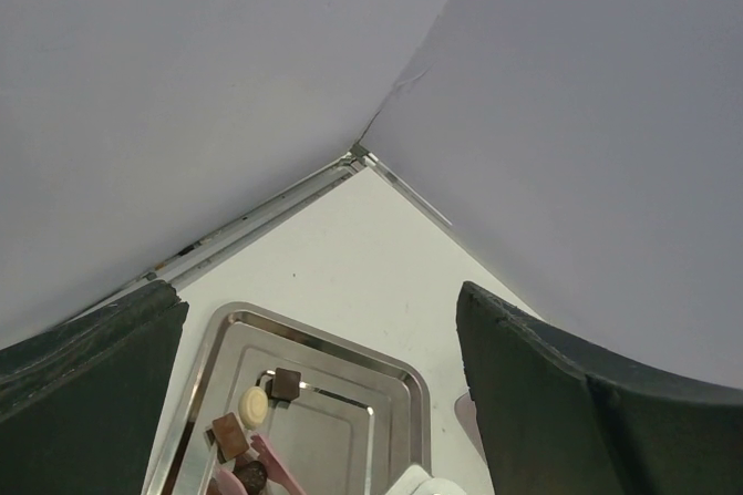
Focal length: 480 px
(1) Which way should I jog the tool to line it up with the chocolate located at (227, 431), left or right?
Solution: left
(2) What distance lies between the silver tray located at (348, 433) and the tips of the gripper? (Unit: meters) Roughly is fine. Just the number.
Solution: 0.38
(3) How far must you still advance to be level with the chocolate located at (227, 431)? (Unit: meters) Roughly is fine. Just the number.
Solution: 0.05
